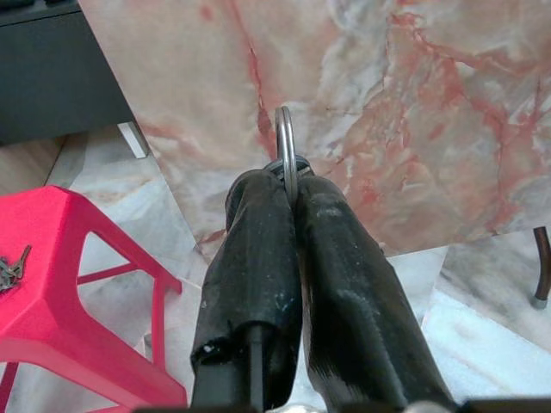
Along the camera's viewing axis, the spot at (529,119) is 44.4 centimetres out.
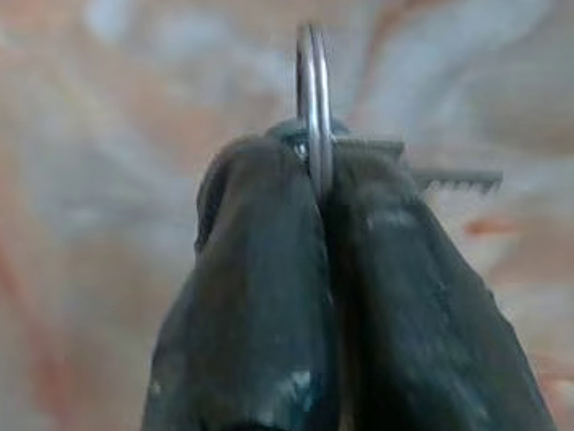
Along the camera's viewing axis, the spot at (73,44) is 15.9 centimetres out.
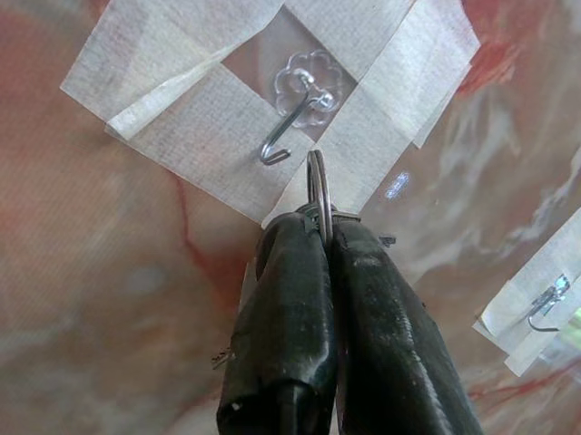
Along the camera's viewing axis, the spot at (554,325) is 23.7 centimetres out.
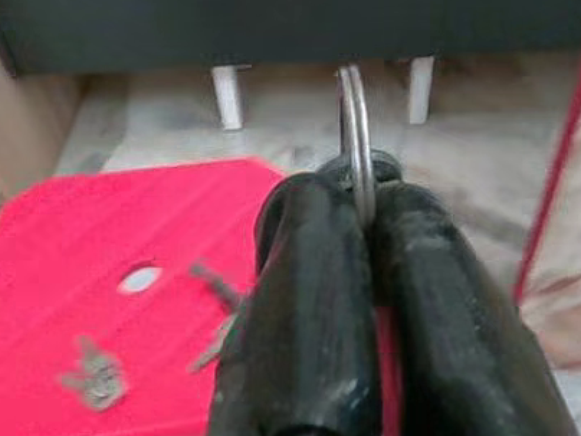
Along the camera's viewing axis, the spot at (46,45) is 103.6 centimetres out.
